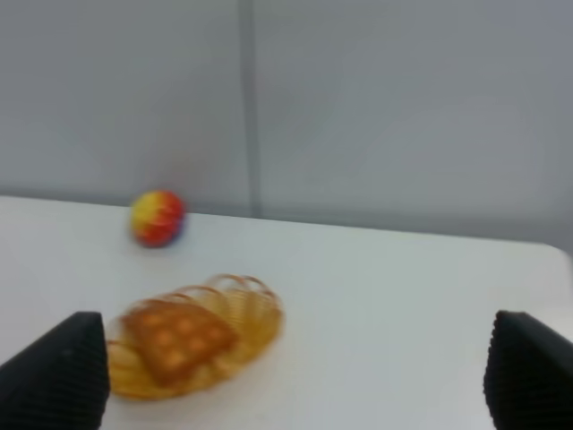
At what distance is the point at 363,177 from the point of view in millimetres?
677

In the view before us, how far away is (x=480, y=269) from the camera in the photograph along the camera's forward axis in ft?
2.062

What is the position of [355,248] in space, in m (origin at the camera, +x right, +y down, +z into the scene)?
(0.081, 0.040, 0.659)

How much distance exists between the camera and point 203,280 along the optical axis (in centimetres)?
62.9

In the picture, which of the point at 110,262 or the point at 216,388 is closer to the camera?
the point at 216,388

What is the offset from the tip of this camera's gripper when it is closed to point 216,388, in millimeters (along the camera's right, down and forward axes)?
(-72, 137, 410)

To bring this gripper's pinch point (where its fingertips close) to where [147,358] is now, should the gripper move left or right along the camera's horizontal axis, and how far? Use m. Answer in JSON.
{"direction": "left", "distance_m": 0.131}

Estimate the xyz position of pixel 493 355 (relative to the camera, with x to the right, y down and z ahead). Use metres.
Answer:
(0.045, 0.030, 0.120)

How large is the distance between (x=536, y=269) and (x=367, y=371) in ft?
0.793

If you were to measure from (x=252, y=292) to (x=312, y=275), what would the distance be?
9.1 centimetres

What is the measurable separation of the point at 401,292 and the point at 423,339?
63 mm

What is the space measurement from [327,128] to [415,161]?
0.373 ft

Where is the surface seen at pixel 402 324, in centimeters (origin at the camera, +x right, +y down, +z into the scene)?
(12.0, 11.5, 57.6)

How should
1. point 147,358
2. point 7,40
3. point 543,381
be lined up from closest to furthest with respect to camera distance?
point 543,381 < point 147,358 < point 7,40

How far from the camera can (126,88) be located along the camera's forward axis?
0.634 meters

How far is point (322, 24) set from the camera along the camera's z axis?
54.5cm

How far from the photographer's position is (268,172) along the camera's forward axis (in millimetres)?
693

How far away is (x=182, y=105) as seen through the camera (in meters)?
0.639

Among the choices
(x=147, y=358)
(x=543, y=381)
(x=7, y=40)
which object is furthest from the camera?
(x=7, y=40)

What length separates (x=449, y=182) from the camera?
66.4cm

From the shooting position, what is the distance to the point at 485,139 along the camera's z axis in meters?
0.613

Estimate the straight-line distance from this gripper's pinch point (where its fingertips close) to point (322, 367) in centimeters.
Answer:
44.0

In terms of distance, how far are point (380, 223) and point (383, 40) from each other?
26.0 cm

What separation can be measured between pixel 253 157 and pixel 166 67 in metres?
0.148

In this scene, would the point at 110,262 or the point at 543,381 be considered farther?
the point at 110,262

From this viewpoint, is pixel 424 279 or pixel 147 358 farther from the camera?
pixel 424 279

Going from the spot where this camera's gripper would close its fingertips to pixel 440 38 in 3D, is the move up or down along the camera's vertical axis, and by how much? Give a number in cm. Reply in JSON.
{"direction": "up", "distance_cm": 20.3}
